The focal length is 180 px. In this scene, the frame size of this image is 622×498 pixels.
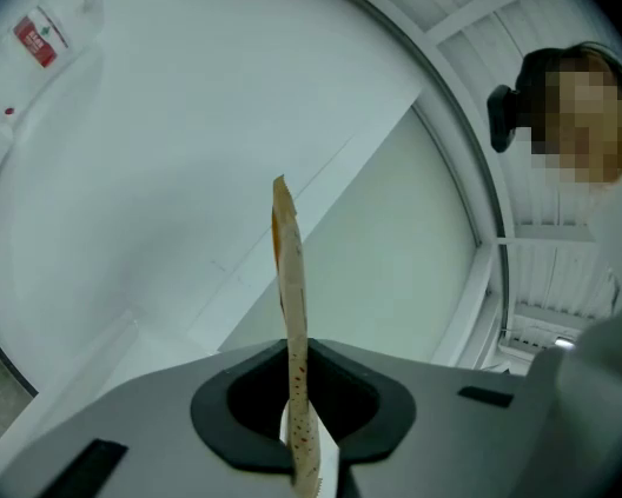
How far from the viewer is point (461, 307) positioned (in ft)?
4.30

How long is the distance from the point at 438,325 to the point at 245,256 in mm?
1510

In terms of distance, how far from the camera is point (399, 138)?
35.72 inches

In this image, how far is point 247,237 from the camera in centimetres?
41.8

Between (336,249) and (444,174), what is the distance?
3.885 ft

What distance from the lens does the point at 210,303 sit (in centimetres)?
37.8

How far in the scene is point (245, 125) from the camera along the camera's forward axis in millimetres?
407

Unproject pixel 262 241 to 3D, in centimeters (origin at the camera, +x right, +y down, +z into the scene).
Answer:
(-12.2, -1.8, 43.4)

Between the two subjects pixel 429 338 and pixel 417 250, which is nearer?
pixel 417 250

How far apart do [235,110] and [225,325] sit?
0.57 meters

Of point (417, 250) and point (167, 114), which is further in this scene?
point (417, 250)

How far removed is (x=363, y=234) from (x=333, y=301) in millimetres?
315

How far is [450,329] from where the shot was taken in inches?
49.60

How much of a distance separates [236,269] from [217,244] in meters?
0.07

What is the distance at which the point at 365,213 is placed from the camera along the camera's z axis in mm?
775

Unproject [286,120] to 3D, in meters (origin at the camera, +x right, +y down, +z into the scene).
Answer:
(-0.065, -0.376, 0.457)

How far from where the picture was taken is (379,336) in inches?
33.18

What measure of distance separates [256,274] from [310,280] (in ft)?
0.89

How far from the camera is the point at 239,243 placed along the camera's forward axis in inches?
16.15

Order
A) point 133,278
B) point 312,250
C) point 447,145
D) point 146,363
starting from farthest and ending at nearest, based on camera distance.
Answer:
1. point 447,145
2. point 312,250
3. point 133,278
4. point 146,363

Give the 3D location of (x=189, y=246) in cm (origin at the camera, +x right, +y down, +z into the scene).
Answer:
(-28.0, -0.8, 35.8)

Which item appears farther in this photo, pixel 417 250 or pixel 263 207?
pixel 417 250

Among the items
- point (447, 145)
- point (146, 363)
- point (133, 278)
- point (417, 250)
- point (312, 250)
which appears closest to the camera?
point (146, 363)
